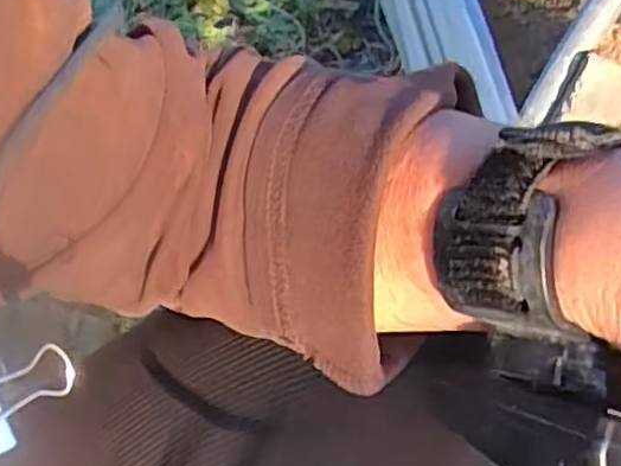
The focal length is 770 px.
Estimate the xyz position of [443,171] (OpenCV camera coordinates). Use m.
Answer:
(0.037, -0.017, 0.212)

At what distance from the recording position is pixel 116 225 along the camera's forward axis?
256 mm

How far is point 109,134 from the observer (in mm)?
237

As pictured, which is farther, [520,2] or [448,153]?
[520,2]

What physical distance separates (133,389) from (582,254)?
191 millimetres

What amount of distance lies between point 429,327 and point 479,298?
0.049 meters

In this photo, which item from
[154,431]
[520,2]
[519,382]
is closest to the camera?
[519,382]

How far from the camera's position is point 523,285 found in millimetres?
186

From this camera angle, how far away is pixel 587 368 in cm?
19.6

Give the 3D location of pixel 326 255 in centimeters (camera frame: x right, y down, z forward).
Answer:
(0.5, 0.7, 23.5)

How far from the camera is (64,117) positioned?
0.721ft

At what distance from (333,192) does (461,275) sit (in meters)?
0.050

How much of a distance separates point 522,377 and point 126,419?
163 mm

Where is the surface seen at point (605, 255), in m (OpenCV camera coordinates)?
(0.066, 0.005, 0.175)

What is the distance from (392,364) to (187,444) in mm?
86

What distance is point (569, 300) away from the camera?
18.1cm

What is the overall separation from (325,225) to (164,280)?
0.077 meters

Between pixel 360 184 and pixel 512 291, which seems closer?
pixel 512 291

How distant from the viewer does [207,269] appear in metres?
0.270

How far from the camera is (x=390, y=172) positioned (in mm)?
218

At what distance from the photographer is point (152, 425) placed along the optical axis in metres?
0.296

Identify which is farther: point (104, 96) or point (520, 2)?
point (520, 2)

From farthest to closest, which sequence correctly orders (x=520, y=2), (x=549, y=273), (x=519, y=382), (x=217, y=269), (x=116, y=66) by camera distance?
(x=520, y=2)
(x=217, y=269)
(x=116, y=66)
(x=519, y=382)
(x=549, y=273)
